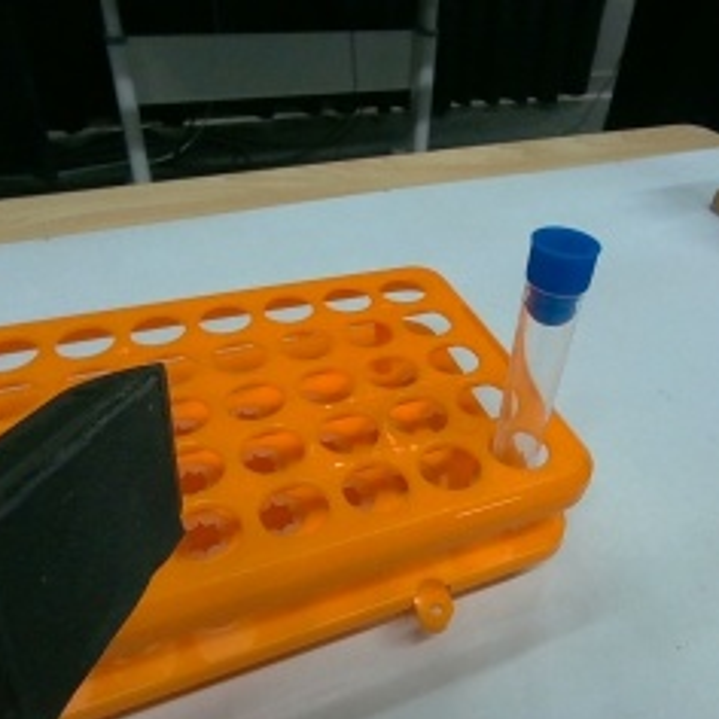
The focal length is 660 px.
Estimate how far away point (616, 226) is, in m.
0.428
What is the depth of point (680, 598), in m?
0.219
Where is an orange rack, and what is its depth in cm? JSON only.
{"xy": [361, 513], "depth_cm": 17.3}
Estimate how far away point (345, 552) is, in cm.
16.7
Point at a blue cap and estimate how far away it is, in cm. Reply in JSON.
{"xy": [562, 248], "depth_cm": 15.3}
